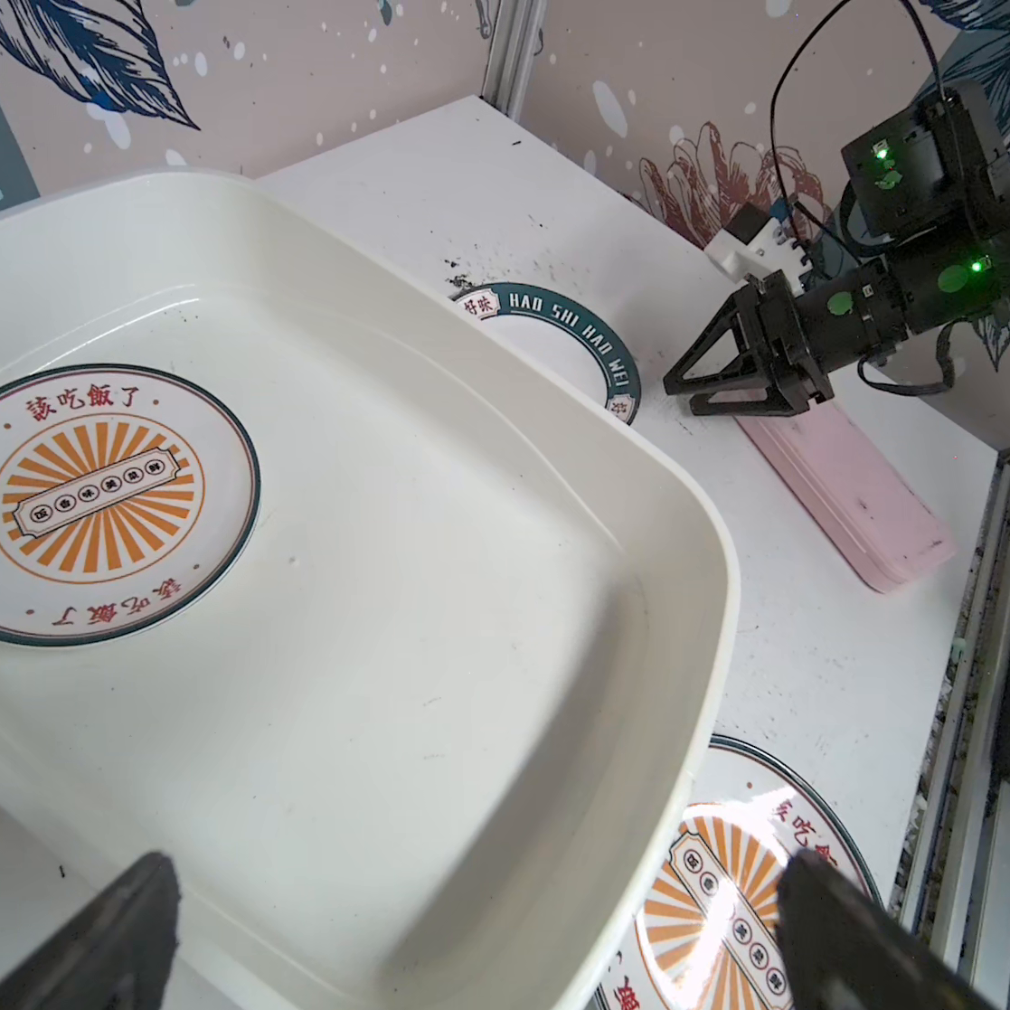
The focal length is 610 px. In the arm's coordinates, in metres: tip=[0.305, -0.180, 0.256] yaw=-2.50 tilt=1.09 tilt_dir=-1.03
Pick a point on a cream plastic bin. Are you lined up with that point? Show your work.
Cream plastic bin: pixel (399, 740)
Where the gripper would land if it went straight down: (370, 957)
Error right in the picture ≈ 0.007 m
Error up in the picture ≈ 0.095 m
Picture right, in the arm's axes = (cos(yaw), sin(yaw)) = (cos(-2.50), sin(-2.50)) = (-0.801, -0.598)
Picture up, in the arm's axes = (-sin(yaw), cos(yaw)) = (0.598, -0.801)
Move = error right × picture right + error up × picture up = 0.007 × (-0.801, -0.598) + 0.095 × (0.598, -0.801) = (0.051, -0.080) m
New position = tip + move = (0.305, -0.180) + (0.051, -0.080) = (0.356, -0.260) m
Length of the move = √(0.051² + (-0.080)²) = 0.095 m
Lined up (within 0.02 m)? 0.095 ≥ 0.02, so no
